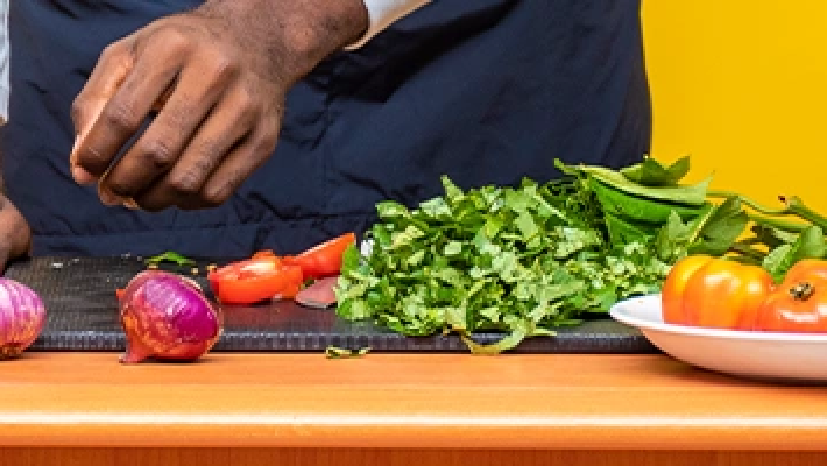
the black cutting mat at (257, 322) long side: 0.43 m
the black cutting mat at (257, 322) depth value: 2.22 m
